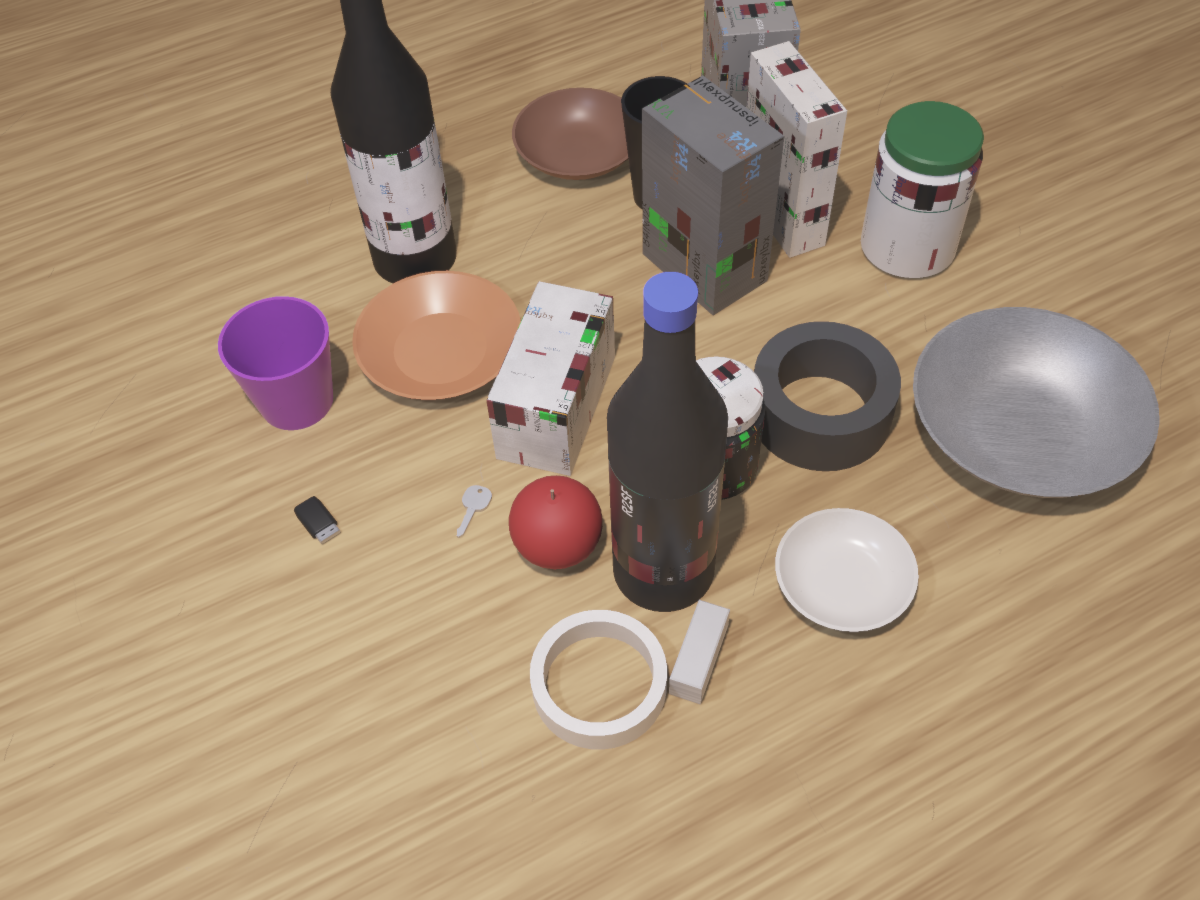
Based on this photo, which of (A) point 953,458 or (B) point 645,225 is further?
(B) point 645,225

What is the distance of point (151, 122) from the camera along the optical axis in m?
1.246

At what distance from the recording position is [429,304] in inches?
42.64

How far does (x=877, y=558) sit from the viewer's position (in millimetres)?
928

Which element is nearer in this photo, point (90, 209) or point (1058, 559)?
point (1058, 559)

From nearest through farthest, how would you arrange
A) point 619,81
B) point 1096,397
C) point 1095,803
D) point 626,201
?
point 1095,803
point 1096,397
point 626,201
point 619,81

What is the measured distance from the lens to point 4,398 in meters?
1.047

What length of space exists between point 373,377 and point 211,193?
12.09 inches

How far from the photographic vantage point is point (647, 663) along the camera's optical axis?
0.890 meters

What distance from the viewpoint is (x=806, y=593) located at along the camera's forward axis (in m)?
0.913

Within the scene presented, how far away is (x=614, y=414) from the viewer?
0.773m

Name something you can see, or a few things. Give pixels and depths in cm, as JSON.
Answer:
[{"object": "plate", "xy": [435, 334], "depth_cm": 106.9}]

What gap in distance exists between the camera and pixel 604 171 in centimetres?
114.7

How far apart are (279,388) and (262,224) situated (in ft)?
0.870

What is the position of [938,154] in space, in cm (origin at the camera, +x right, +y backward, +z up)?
(26.8, -99.2, 23.4)

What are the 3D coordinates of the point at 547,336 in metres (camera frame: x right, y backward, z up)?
(-0.041, -0.968, 0.088)

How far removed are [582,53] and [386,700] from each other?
2.378 feet

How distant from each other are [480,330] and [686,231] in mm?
193
